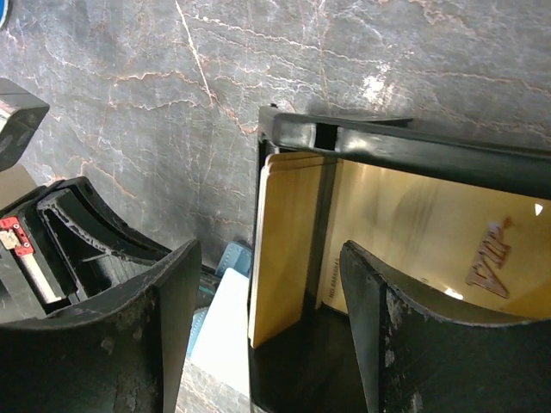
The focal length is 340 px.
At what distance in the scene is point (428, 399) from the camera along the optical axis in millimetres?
71

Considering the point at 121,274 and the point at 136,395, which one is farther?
the point at 121,274

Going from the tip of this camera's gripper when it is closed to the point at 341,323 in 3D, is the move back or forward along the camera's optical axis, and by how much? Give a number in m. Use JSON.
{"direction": "forward", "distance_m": 0.029}

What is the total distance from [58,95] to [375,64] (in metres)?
0.293

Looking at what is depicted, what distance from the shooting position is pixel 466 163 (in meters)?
0.084

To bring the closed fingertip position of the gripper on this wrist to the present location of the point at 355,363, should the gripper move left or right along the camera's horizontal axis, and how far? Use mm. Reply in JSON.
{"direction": "right", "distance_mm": 39}

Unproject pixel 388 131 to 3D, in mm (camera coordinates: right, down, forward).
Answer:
(31, -21, 92)

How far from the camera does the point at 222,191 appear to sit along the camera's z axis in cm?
22.4

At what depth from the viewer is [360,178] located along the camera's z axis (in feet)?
0.539

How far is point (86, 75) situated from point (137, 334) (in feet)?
0.895

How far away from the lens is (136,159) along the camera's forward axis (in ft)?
0.876

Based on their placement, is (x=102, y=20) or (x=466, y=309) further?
(x=102, y=20)

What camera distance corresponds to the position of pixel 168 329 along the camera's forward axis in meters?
0.102

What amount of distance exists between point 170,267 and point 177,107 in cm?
15.1

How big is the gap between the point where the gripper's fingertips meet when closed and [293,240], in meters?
0.011

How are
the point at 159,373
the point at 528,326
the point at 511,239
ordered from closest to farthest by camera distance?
1. the point at 528,326
2. the point at 159,373
3. the point at 511,239

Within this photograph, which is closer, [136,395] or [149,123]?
[136,395]

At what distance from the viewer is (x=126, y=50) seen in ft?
0.801

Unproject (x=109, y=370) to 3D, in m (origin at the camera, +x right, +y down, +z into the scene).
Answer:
(-0.032, 0.032, 0.066)

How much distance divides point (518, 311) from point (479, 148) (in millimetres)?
97

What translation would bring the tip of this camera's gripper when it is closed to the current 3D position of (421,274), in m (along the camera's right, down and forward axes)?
(0.072, 0.014, 0.009)

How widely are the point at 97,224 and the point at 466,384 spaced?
189mm

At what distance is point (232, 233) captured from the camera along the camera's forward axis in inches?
8.98

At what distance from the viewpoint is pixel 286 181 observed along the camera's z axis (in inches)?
5.27

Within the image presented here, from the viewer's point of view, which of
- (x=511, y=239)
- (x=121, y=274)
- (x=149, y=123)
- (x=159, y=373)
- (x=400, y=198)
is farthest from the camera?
(x=149, y=123)

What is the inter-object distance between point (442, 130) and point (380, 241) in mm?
58

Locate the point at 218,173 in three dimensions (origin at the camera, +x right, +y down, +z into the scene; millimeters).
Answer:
(-37, -23, 222)
